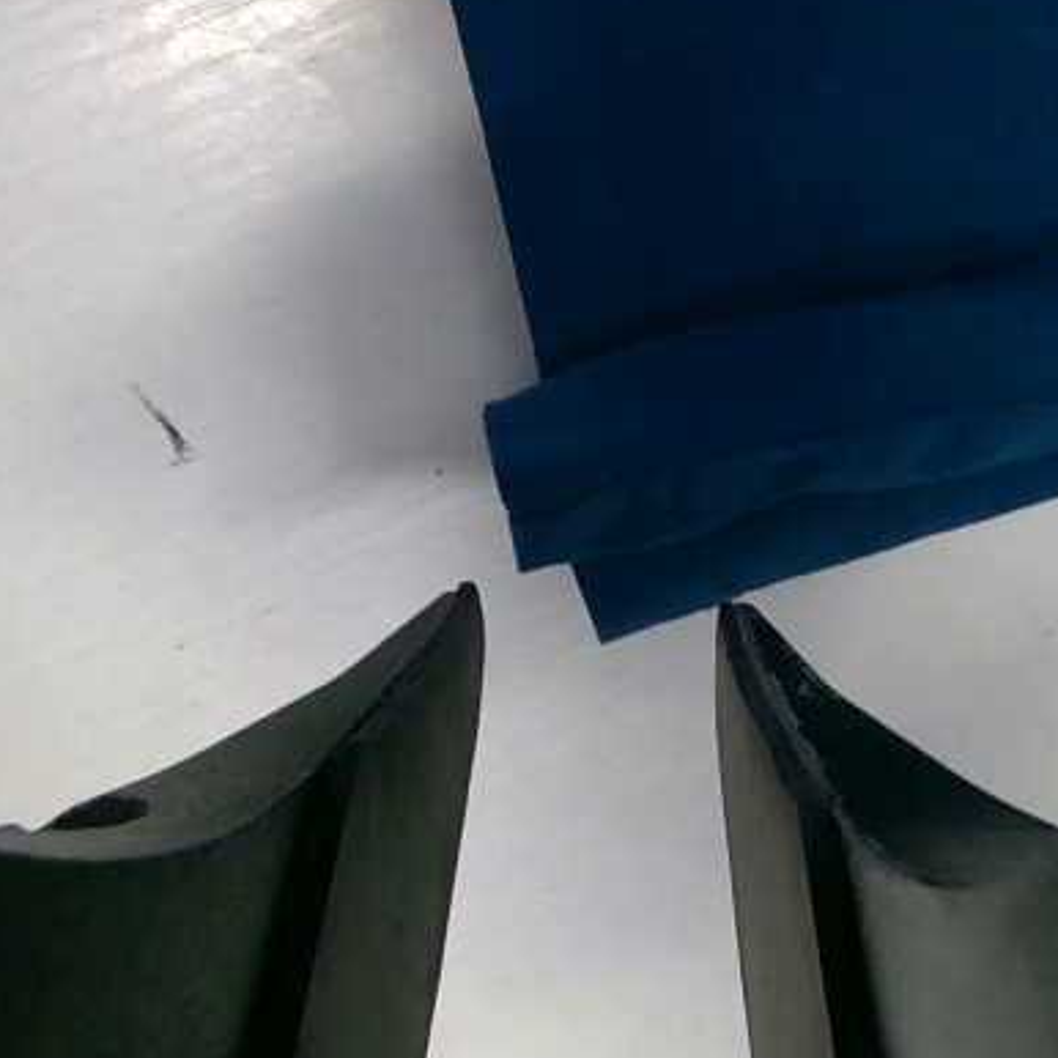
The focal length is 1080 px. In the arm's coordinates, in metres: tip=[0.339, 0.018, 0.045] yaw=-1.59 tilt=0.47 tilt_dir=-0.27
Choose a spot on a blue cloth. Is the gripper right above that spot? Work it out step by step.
Blue cloth: at (963, 174)
Where the gripper would land: (585, 541)
Error right in the picture: about 0.059 m
Error up in the picture: about 0.055 m
Picture right, in the arm's axes = (cos(yaw), sin(yaw)) = (cos(-1.59), sin(-1.59)) = (-0.019, -1.000)
Picture up, in the arm's axes = (-sin(yaw), cos(yaw)) = (1.000, -0.019)
Move = error right * picture right + error up * picture up = 0.059 * (-0.019, -1.000) + 0.055 * (1.000, -0.019) = (0.054, -0.060) m
Target = tip + move = (0.339, 0.018) + (0.054, -0.060) = (0.393, -0.042) m
Distance to move = sqrt(0.054^2 + (-0.060)^2) = 0.081 m
Lined up (within 0.02 m)? 0.081 >= 0.02, so no
